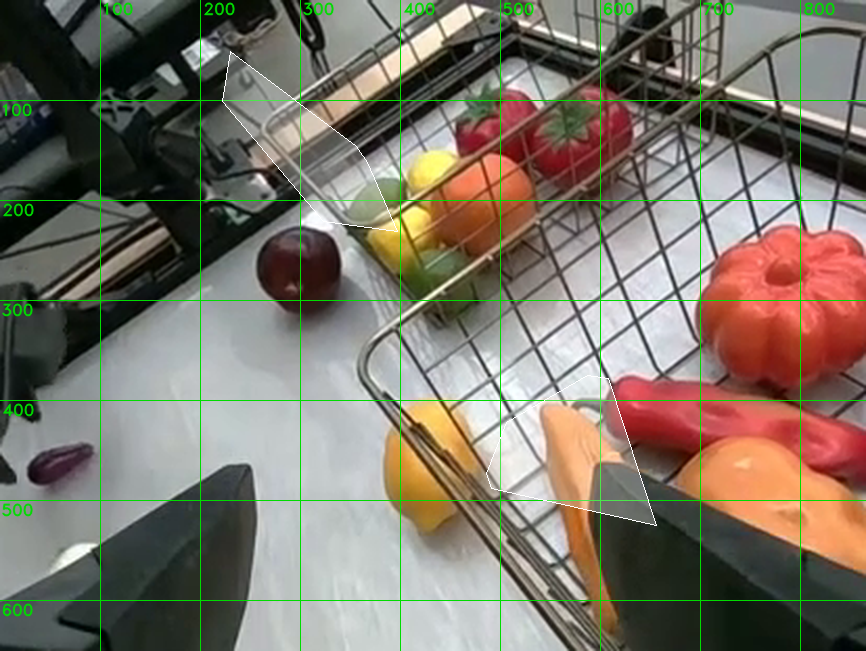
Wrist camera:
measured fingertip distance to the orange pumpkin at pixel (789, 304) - 28 centimeters
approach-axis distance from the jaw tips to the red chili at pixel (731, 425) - 20 centimeters
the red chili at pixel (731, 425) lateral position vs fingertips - right: 17 centimeters
